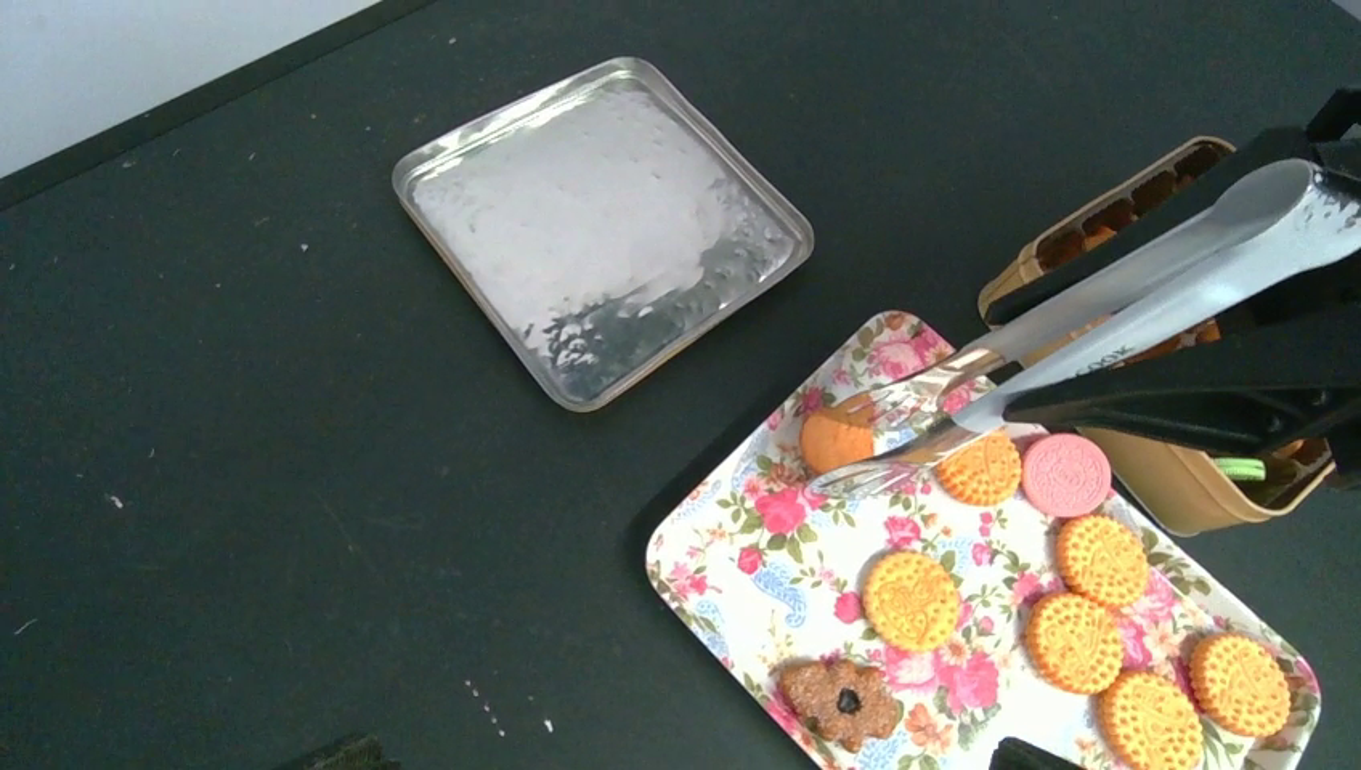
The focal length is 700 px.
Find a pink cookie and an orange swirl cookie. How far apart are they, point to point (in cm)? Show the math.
Pink cookie: pixel (1064, 466), depth ≈ 37.1 cm
Orange swirl cookie: pixel (1239, 685), depth ≈ 34.4 cm
Difference in the image plane ≈ 13.0 cm
Depth difference = 37.1 - 34.4 = 2.7 cm
Distance = √(difference in the image plane² + depth difference²) = √(13.0² + 2.7²) = 13.3 cm
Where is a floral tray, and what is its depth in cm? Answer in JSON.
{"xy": [763, 549], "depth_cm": 35.0}
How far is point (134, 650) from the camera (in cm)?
30.2
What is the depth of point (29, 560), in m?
0.309
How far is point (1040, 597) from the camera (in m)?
0.358
